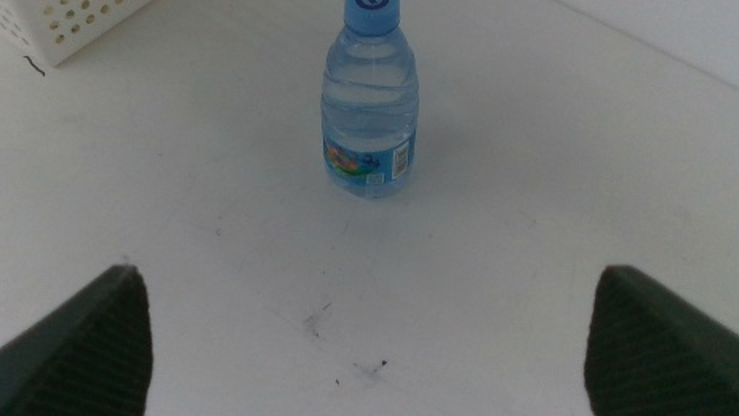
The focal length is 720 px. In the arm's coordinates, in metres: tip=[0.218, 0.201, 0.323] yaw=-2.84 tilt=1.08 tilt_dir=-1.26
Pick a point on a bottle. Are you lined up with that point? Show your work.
Bottle: pixel (371, 98)
Where the gripper would land if it went straight down: below the picture
Gap right in the picture ≈ 0.014 m
Gap up in the picture ≈ 0.250 m
Picture right, in the arm's axes = (cos(yaw), sin(yaw)) = (cos(-2.84), sin(-2.84)) = (-0.955, -0.297)
Picture up, in the arm's axes = (-sin(yaw), cos(yaw)) = (0.297, -0.955)
Move = gap right · picture right + gap up · picture up = 0.014 · (-0.955, -0.297) + 0.250 · (0.297, -0.955) = (0.061, -0.243) m
Target = tip + move = (0.218, 0.201) + (0.061, -0.243) = (0.279, -0.042) m
Distance to move = √(0.061² + (-0.243)²) = 0.251 m
Lined up (within 0.02 m)? 0.251 ≥ 0.02, so no
